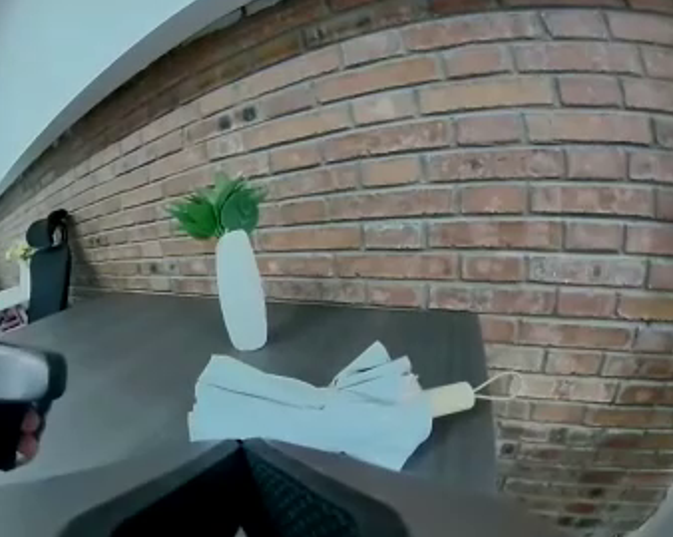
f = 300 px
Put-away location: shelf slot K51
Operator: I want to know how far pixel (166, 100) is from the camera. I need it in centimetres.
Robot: 67.0 centimetres.
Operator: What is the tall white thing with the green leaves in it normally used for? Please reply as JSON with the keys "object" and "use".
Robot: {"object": "vase", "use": "holding flowers or plants"}
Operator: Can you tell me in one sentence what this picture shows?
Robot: A folded pale umbrella lies on a dark table near a white vase of green leaves, with a brick wall behind them and black gripper parts at the bottom edge.
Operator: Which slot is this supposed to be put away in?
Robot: Shelf slot K51
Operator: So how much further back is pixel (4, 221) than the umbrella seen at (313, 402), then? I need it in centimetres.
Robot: 109.2 centimetres, approximately.
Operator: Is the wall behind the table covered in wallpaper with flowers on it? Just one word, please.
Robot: No
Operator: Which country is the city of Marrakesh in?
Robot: Marrakesh is in Morocco.
